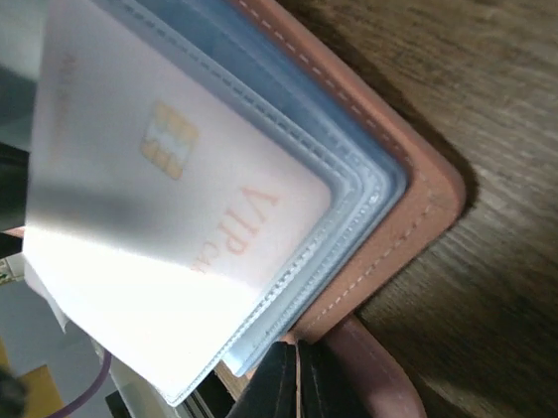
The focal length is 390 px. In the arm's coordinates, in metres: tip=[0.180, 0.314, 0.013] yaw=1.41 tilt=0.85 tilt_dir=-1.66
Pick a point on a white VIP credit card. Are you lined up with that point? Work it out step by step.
White VIP credit card: at (169, 213)
Going straight down, the gripper lands at: (313, 354)
Gap right in the image ≈ -0.012 m
Gap up in the image ≈ 0.044 m
Image right, in the arm's axes = (cos(yaw), sin(yaw)) = (cos(1.41), sin(1.41)) = (0.160, 0.987)
Image up, in the arm's axes = (-sin(yaw), cos(yaw)) = (-0.987, 0.160)
Move = gap right × image right + gap up × image up = -0.012 × (0.160, 0.987) + 0.044 × (-0.987, 0.160) = (-0.045, -0.005) m
Goal = tip + move = (0.180, 0.314) + (-0.045, -0.005) = (0.135, 0.309) m
Distance to move = √((-0.045)² + (-0.005)²) = 0.045 m
Lined up (within 0.02 m)? 0.045 ≥ 0.02, so no
